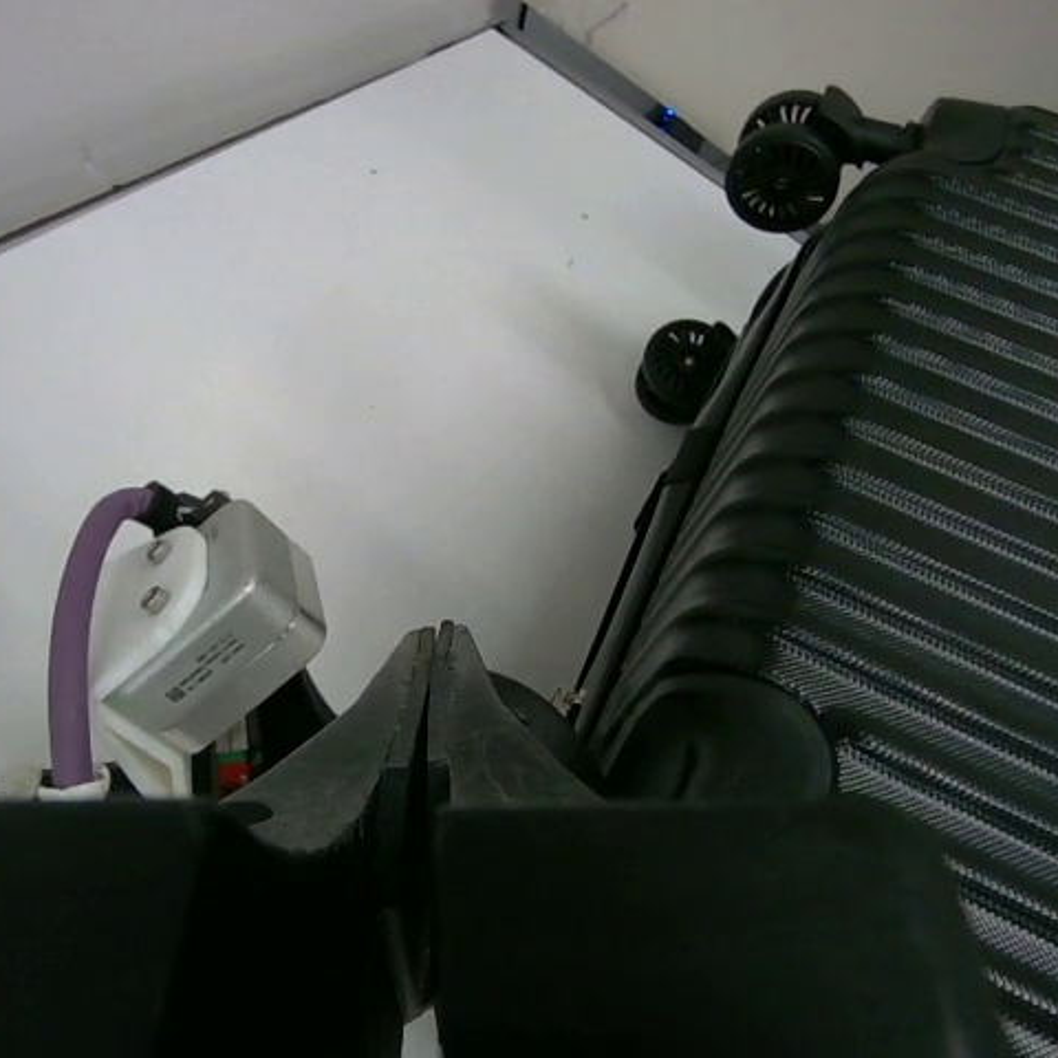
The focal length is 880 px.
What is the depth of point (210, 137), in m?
0.65
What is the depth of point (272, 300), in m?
0.55
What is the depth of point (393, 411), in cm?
51.9
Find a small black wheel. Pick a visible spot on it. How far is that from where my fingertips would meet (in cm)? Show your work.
Where the fingertips would meet: pixel (439, 638), depth ~ 14.9 cm
Small black wheel: pixel (785, 170), depth ~ 39.4 cm
Ahead = object depth - fingertip depth = 39.4 - 14.9 = 24.5 cm
Right of the fingertips ~ 14.7 cm
Down from the fingertips ~ -17.8 cm
Total distance = sqrt(ahead**2 + right**2 + down**2) = sqrt(24.5**2 + 14.7**2 + (-17.8)**2) = 33.7 cm
